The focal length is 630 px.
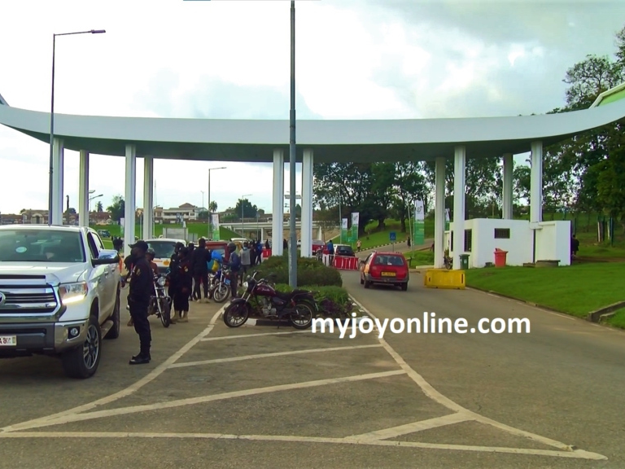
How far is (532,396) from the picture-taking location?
7894mm

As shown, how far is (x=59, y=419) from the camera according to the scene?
19.8 ft

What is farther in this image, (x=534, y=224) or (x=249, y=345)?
(x=534, y=224)

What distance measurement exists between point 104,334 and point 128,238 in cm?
2570

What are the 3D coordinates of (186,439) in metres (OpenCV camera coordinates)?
(-1.12, 1.82, 5.53)

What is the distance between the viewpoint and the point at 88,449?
5159mm

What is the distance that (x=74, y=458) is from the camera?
4960mm

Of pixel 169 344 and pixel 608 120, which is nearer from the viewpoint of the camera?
pixel 169 344

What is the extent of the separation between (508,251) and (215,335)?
2866cm

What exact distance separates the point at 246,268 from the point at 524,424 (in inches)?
675

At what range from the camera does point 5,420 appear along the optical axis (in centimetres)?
598

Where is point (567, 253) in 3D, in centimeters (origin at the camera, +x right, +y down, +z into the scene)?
(1409, 106, 3572)

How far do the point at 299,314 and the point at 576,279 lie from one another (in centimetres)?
1546

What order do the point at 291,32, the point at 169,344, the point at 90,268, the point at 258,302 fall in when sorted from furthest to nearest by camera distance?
the point at 291,32 > the point at 258,302 > the point at 169,344 > the point at 90,268

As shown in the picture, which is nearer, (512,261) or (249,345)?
(249,345)

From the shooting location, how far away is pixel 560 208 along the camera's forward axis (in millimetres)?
81007

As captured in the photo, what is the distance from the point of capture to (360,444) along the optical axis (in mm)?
5594

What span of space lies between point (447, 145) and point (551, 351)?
2666 centimetres

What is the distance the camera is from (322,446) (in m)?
5.48

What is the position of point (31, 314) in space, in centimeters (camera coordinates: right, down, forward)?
(-326, 93, 712)

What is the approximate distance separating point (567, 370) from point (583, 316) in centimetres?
884

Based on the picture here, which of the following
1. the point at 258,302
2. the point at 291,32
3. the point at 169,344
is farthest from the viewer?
the point at 291,32

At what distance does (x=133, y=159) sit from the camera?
3600 cm
